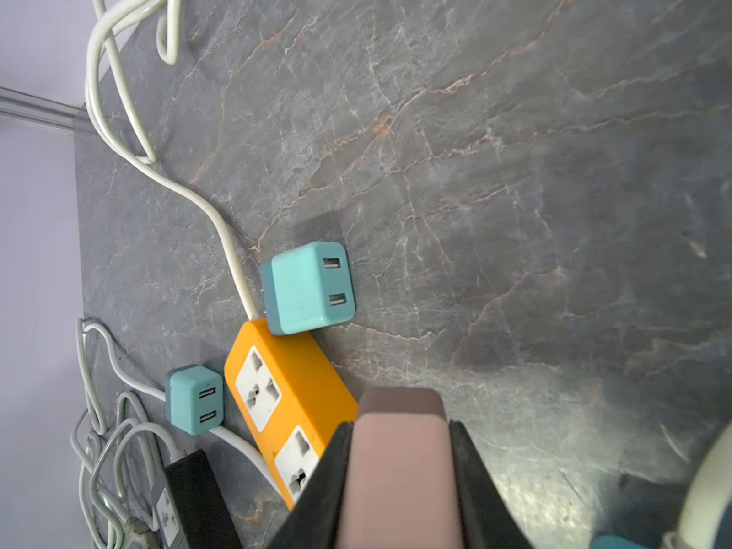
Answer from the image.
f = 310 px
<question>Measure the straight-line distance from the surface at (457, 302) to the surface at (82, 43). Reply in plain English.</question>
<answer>Taking depth into account, the surface at (457, 302) and the surface at (82, 43) are 22.6 in apart.</answer>
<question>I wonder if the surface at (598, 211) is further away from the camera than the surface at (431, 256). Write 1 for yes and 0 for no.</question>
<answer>0</answer>
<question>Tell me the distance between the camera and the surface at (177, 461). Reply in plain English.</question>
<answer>Seen from the camera, the surface at (177, 461) lies at a depth of 11.4 in.</answer>
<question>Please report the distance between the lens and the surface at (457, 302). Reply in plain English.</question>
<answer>The surface at (457, 302) sits 5.3 in from the camera.</answer>
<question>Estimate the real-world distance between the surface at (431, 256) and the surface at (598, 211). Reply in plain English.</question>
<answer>Measured in 3D, the distance from the surface at (431, 256) to the surface at (598, 211) is 2.6 in.</answer>
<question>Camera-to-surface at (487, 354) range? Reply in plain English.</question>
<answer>The distance between the lens and the surface at (487, 354) is 5.0 in.</answer>
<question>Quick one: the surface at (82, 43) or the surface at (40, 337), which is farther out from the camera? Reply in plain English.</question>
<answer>Of the surface at (40, 337) and the surface at (82, 43), the more remote from the camera is the surface at (40, 337).</answer>
